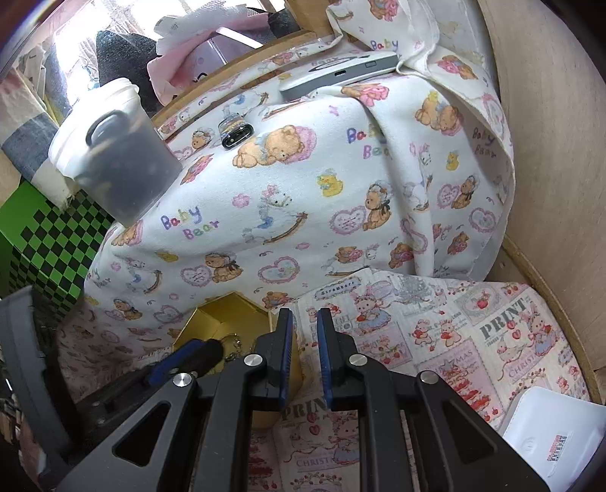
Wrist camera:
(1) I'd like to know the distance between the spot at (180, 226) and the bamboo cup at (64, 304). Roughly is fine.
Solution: Not visible.
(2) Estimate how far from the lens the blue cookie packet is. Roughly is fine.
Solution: No blue cookie packet visible.
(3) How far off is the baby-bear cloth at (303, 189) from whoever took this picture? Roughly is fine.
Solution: ~14 centimeters.
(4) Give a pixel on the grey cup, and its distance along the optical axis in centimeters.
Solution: (121, 167), 12 centimeters
